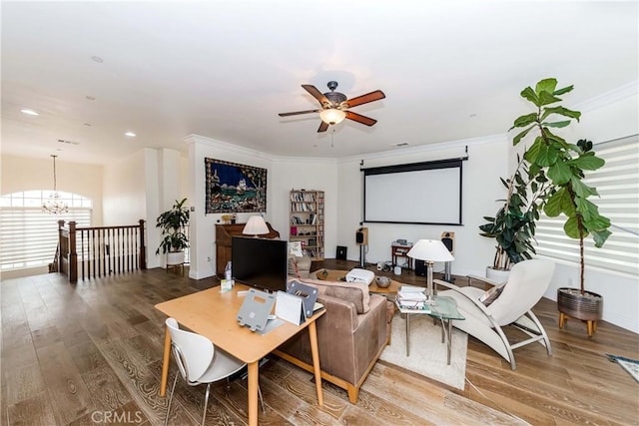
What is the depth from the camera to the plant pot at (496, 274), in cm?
374.9
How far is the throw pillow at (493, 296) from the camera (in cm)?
245.5
